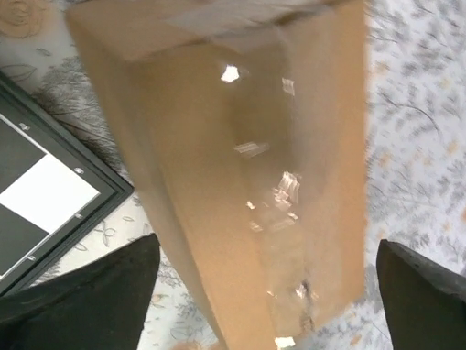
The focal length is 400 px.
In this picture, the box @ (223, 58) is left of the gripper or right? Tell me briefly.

Easy: left.

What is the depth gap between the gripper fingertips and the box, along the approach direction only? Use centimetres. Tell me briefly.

Something like 2.8 cm.

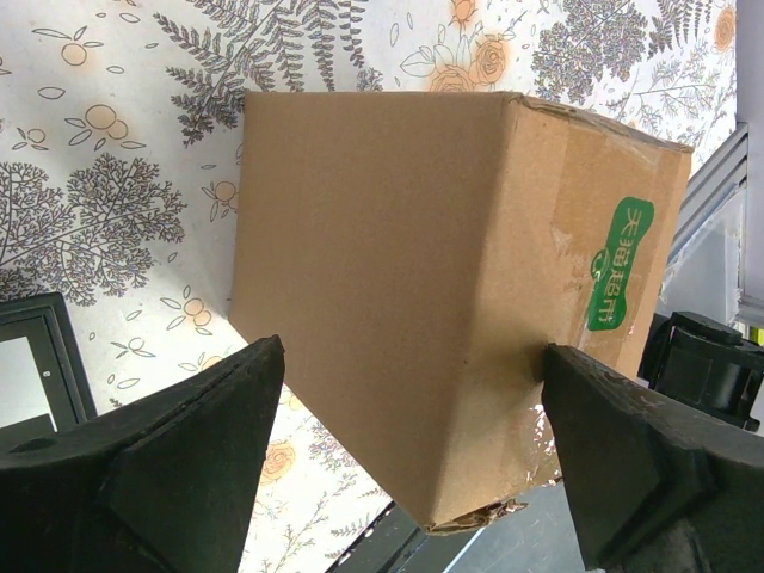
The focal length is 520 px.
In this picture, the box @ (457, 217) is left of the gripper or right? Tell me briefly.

Easy: right.

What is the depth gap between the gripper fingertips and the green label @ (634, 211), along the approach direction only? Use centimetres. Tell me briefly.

Something like 3.7 cm.

